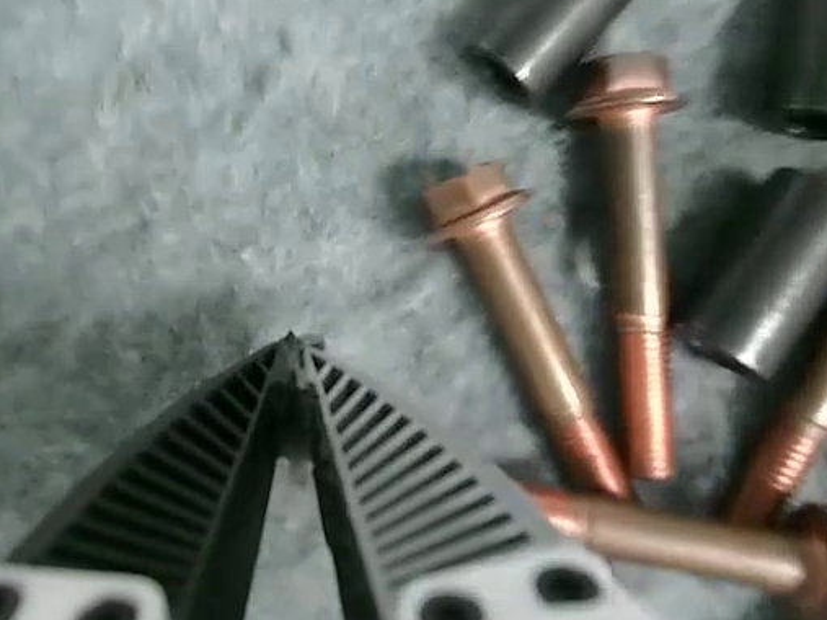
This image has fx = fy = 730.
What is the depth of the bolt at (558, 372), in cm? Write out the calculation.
Physical span ≈ 6.2 cm
Opposite edges: (460, 176), (620, 496)
Span in pixels = sqrt((620 - 460)^2 + (496 - 176)^2) = 358 px
Distance = focal length * physical span / span in pixels = 730 * 6.2 / 358 = 12.6 cm
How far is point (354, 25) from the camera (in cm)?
14.3
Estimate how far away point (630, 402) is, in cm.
12.8
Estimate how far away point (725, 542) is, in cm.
12.0
